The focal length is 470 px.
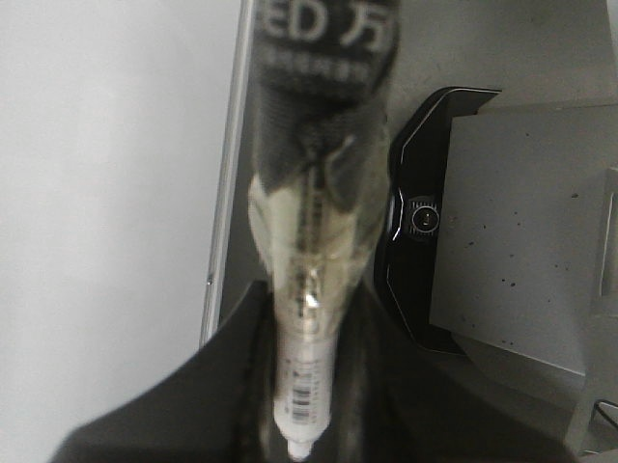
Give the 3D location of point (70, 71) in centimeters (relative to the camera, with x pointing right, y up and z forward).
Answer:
(-13.8, 8.0, 27.6)

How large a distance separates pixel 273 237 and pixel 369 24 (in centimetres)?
4.2

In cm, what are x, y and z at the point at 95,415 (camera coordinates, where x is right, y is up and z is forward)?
(-14.1, -13.5, 31.3)

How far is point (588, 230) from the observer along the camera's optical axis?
1.683ft

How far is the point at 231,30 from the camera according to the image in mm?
374

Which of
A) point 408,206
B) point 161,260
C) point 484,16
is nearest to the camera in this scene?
point 161,260

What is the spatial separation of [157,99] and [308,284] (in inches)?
10.54

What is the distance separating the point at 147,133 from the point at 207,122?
55 mm

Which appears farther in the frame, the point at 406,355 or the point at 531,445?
the point at 406,355

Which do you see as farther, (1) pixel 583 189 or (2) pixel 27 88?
(1) pixel 583 189

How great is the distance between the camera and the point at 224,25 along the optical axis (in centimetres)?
36.8

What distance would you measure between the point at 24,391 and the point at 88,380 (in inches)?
1.55

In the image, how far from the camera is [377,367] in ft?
0.273

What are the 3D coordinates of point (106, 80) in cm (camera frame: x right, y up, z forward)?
(-12.6, 8.0, 29.5)

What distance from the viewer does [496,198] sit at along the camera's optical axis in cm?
68.3

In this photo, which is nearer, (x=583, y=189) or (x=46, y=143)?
(x=46, y=143)

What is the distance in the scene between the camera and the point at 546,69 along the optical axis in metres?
1.052

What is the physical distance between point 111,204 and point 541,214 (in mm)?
499

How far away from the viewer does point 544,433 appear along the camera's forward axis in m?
0.064

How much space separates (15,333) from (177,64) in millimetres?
199

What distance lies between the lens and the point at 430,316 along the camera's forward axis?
863mm

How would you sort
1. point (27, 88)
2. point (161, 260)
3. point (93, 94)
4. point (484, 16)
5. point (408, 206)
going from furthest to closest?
point (484, 16) > point (408, 206) > point (161, 260) > point (93, 94) > point (27, 88)

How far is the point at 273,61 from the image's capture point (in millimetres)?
77
